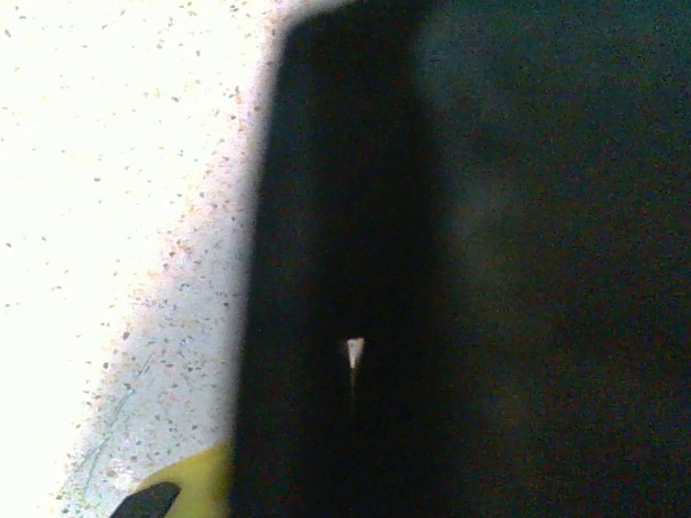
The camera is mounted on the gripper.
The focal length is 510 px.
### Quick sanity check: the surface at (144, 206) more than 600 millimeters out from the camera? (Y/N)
N.

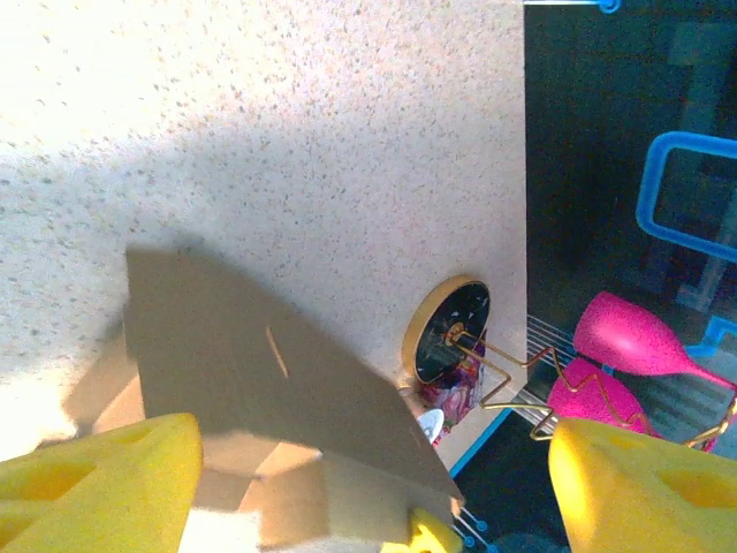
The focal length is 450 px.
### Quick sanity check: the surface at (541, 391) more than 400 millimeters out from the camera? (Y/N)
Y.

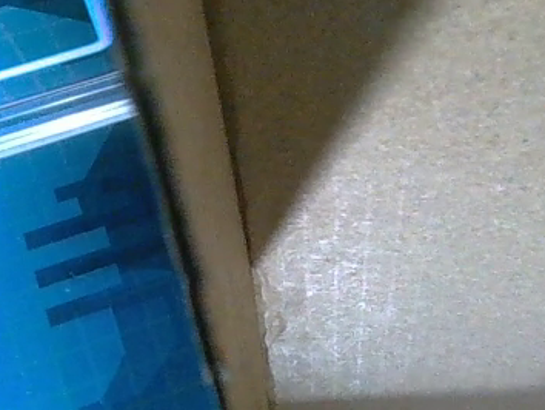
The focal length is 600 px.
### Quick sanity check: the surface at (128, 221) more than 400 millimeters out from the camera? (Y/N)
Y.

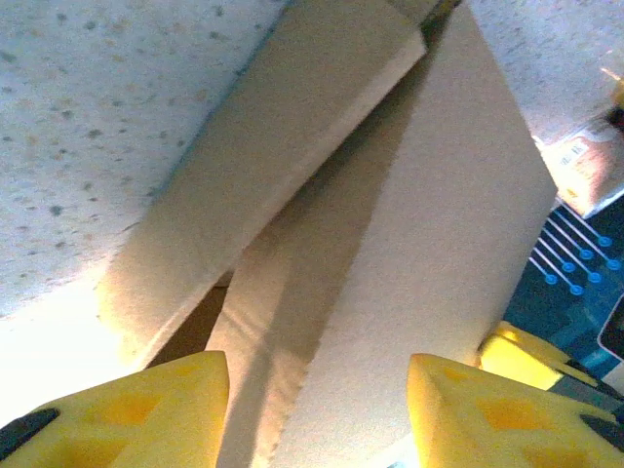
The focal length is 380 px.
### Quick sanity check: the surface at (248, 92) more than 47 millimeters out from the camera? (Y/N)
Y.

